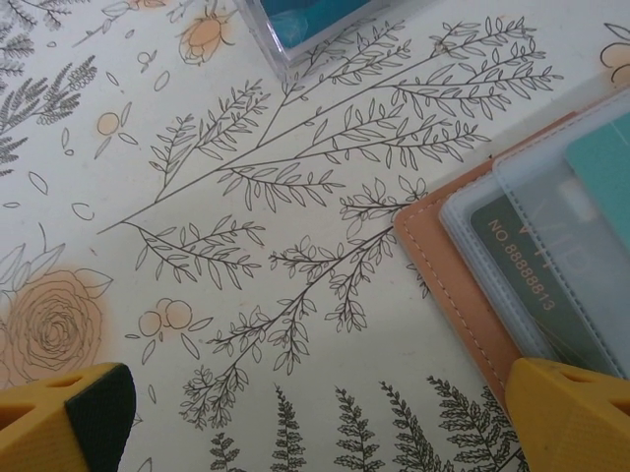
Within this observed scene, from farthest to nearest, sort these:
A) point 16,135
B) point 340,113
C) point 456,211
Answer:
point 16,135
point 340,113
point 456,211

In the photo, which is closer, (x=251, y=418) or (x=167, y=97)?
(x=251, y=418)

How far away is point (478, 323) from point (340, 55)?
0.094 m

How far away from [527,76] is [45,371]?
18.2 centimetres

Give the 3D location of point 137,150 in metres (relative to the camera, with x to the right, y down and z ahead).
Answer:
(-0.063, -0.031, 0.139)

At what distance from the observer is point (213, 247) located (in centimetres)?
12.6

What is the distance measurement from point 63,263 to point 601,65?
18.4 cm

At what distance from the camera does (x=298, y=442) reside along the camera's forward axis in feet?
0.360

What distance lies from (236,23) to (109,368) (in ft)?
0.399

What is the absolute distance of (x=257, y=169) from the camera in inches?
5.03

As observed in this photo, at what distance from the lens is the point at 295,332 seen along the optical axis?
0.379ft

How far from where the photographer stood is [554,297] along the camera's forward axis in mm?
94

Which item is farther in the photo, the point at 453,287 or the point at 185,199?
the point at 185,199

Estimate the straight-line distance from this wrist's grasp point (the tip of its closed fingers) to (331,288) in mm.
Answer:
30

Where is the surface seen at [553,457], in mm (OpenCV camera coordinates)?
(49, 45, 77)

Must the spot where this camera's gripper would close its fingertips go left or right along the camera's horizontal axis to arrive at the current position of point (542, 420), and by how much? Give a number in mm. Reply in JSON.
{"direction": "right", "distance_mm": 47}

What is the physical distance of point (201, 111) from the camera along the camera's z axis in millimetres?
137

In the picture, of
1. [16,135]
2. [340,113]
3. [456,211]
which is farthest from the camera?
[16,135]

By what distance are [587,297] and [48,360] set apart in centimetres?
16.3

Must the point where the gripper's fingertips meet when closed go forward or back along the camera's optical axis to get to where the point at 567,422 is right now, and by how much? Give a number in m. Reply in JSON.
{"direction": "back", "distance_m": 0.021}

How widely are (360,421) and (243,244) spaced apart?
0.206 ft

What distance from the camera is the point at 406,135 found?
0.392 ft

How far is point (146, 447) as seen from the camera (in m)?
0.119

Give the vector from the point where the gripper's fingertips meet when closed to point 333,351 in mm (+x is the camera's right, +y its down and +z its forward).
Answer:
(5, -1, 19)

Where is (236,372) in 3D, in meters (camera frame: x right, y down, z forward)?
(-0.022, 0.041, 0.117)

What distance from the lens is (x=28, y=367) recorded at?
13.3 centimetres
